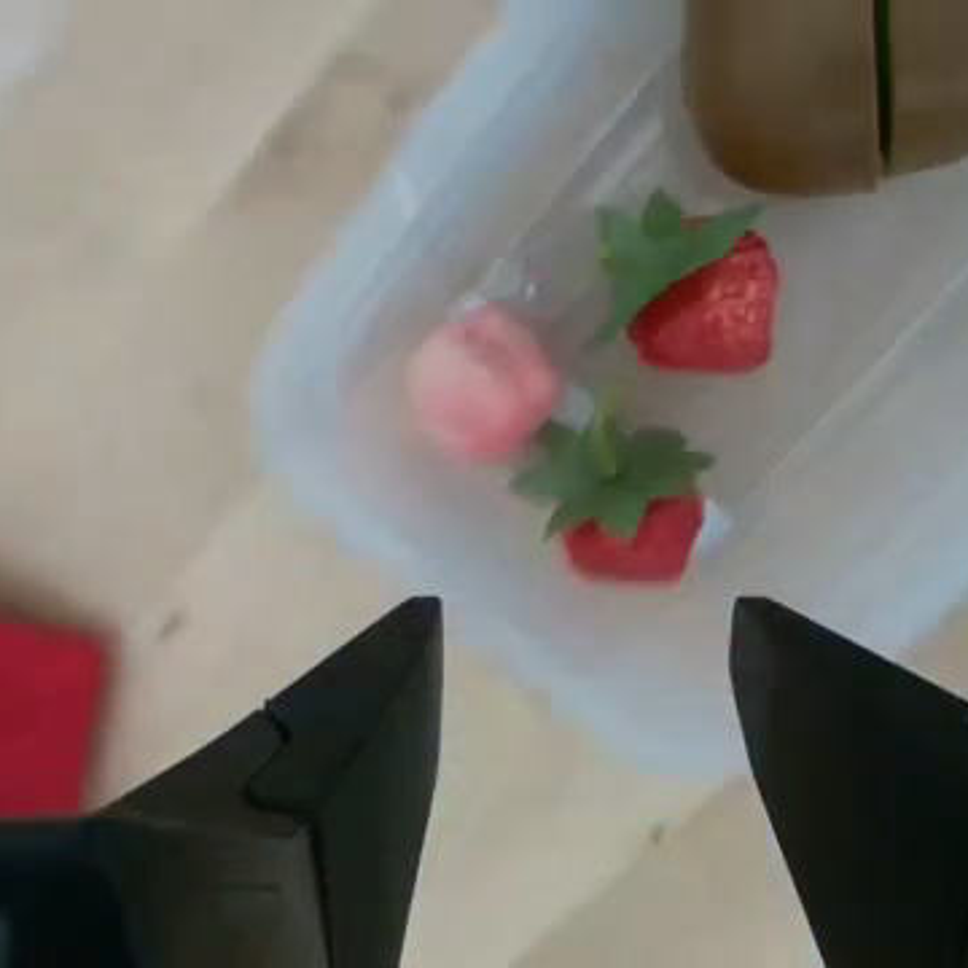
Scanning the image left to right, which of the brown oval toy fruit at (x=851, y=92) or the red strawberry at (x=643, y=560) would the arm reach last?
the brown oval toy fruit
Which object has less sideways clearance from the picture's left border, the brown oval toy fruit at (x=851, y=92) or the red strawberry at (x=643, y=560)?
the red strawberry
